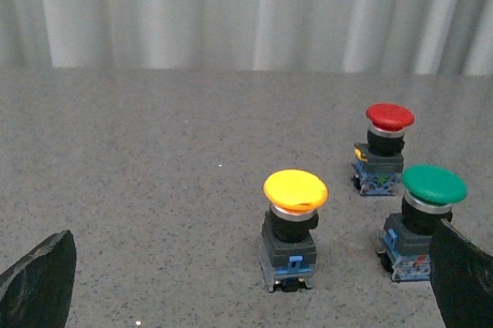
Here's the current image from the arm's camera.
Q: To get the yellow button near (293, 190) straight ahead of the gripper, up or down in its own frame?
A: Down.
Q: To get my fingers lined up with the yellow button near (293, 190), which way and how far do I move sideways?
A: 4 centimetres to the right.
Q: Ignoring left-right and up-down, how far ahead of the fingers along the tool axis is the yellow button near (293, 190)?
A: 13 centimetres.
